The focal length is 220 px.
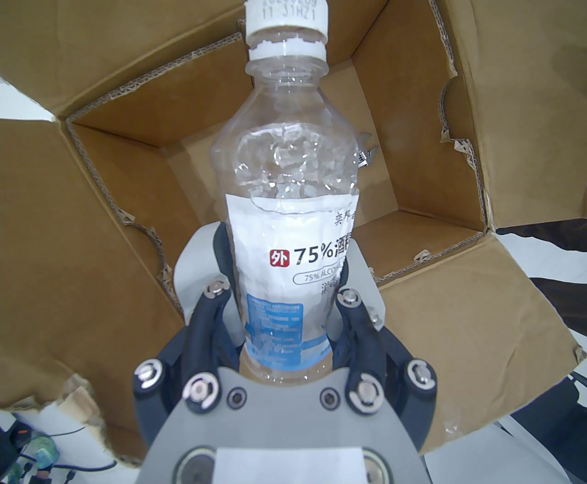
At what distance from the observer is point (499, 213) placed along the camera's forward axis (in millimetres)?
184

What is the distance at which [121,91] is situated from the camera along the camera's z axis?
0.150m

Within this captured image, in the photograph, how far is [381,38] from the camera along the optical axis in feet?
0.707

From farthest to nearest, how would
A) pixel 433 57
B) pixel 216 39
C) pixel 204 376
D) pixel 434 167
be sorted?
pixel 434 167, pixel 433 57, pixel 216 39, pixel 204 376

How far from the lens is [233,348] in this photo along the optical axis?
0.312 feet

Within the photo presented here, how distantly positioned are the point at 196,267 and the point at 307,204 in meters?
0.061

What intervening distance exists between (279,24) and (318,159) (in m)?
0.048

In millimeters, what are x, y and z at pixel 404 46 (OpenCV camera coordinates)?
(112, -185, 191)

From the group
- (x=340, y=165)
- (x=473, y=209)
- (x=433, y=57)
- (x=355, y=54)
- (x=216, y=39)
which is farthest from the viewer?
(x=355, y=54)

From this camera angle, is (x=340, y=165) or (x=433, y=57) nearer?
(x=340, y=165)

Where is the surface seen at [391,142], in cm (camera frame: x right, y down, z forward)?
(14.3, -13.7, 28.7)

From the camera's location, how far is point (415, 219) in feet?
0.921

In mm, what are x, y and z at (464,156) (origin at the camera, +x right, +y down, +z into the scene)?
(159, -79, 185)

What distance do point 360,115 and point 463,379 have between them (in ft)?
1.080

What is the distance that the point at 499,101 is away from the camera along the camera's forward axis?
0.502 ft

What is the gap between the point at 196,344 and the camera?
0.245ft

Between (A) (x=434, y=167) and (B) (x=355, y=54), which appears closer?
(A) (x=434, y=167)

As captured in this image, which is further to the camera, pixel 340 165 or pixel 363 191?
pixel 363 191

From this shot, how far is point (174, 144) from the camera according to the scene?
0.967 feet

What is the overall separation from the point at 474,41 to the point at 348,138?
0.168m

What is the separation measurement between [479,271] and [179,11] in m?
0.295

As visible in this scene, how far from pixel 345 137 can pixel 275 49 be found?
0.131 ft

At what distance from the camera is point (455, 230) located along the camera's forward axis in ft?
0.717
